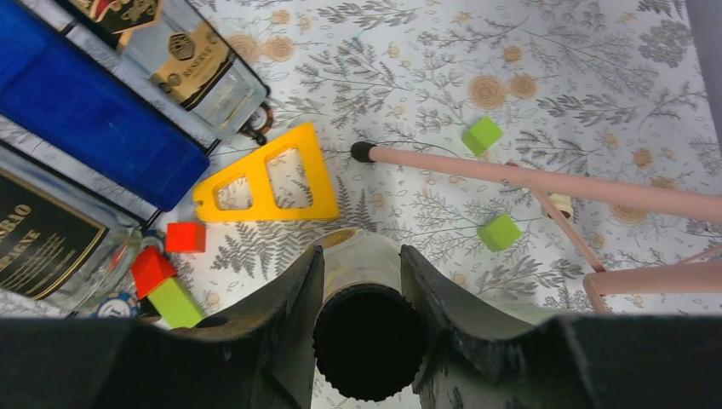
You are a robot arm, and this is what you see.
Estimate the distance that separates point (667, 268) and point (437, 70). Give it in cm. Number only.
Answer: 26.7
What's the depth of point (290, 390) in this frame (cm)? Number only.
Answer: 8.3
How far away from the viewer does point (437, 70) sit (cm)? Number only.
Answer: 38.8
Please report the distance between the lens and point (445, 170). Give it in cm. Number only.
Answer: 28.5
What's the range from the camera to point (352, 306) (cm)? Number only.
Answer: 10.4
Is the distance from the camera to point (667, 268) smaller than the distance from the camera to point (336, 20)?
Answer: yes
